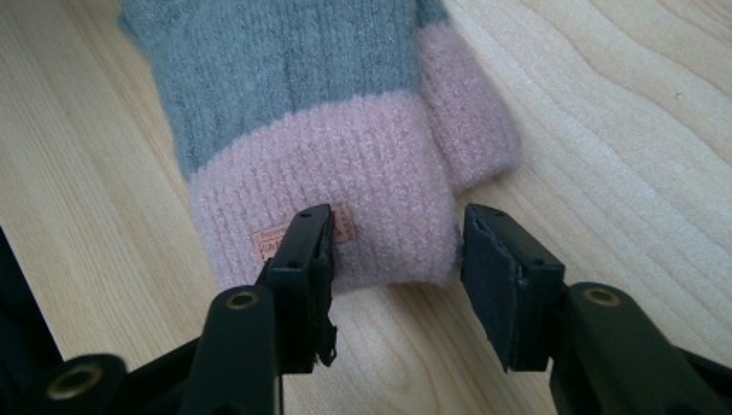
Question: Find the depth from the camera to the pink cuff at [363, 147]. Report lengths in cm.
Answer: The pink cuff at [363, 147] sits about 9.3 centimetres away.

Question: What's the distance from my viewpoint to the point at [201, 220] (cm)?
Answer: 10.3 centimetres, roughly.

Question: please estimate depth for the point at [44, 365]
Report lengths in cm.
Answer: It's roughly 16.6 centimetres from the lens.

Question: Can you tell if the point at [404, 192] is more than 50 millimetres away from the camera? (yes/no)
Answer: Yes.

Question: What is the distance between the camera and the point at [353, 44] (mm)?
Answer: Somewhere near 115 millimetres.

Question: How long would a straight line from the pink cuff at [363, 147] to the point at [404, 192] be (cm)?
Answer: The distance is about 1.5 centimetres.

